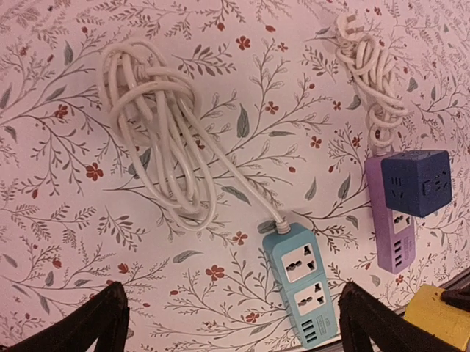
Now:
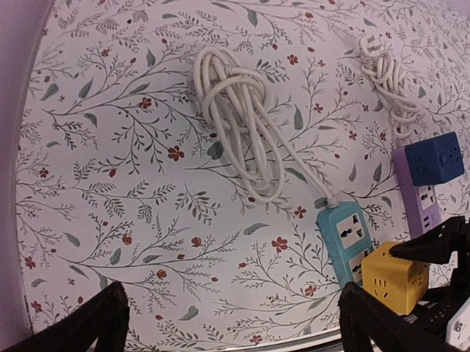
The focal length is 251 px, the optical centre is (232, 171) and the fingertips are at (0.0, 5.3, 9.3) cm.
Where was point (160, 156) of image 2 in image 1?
[78, 175]
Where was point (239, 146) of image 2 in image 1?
[159, 165]
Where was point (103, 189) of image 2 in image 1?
[29, 211]
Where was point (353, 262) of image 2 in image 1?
[299, 296]
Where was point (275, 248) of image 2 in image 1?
[209, 276]
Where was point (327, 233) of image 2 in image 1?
[272, 261]
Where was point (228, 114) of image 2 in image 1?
[146, 126]
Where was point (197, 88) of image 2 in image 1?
[101, 100]
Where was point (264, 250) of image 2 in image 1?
[197, 278]
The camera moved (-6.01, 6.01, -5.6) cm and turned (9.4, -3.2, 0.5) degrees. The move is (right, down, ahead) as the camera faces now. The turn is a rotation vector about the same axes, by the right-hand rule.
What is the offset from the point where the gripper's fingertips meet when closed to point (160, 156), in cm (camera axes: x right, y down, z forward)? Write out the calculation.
Match in image 1: (78, 175)
Lens distortion: too large to triangulate
Depth ~ 28.3 cm
Right of the camera ~ -8.4 cm
Down from the camera ~ -1.8 cm
Offset = (right, down, depth) - fingertips = (-8.4, -1.8, 28.3) - (0.0, 5.3, 9.3) = (-8.4, -7.1, 19.0) cm
Would the fingertips close on that exact spot? no
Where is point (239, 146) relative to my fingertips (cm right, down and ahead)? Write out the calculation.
Match in image 1: (159, 165)
Lens distortion: small
Without the rotation = (159, 165) rotated by (-9.4, 3.2, -0.5) degrees = (174, 207)
Parallax in x = 174 - 239 = -65 px
Pixels from centre = 174 - 232 = -58 px
Depth = (focal length * move right - pixels from centre * move ahead) / parallax = (251 * (-6.01) - (-58) * (-5.6)) / (-65) = (-1508.51 - 324.8) / (-65) = -1833.31 / (-65) = 28.2 cm
Right of the camera = (x - centre x) * depth / focal length = (239 - 232) * 28.2 / 251 = 0.8 cm
Down from the camera = (y - centre y) * depth / focal length = (146 - 171) * 28.2 / 251 = -2.8 cm
Offset = (right, down, depth) - fingertips = (0.8, -2.8, 28.2) - (0.0, 5.3, 9.3) = (0.8, -8.1, 18.9) cm
Would the fingertips close on that exact spot? no
